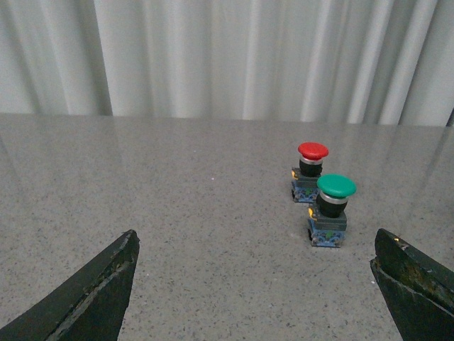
Question: What's the camera depth reading for the green-capped button near 335,185, in mm?
Answer: 270 millimetres.

Question: Grasp planning: width of the red button near 313,150, in mm?
Answer: 35 millimetres.

Question: What's the minimum gripper opening that fits around the green-capped button near 335,185, in mm?
Answer: 35 millimetres.

Question: From the green-capped button near 335,185, how far is the red button near 313,150, in mm?
Answer: 88 millimetres.

Question: Please tell me the depth of the red button near 313,150 as seen from the camera. Give it in mm.
Answer: 350 millimetres.

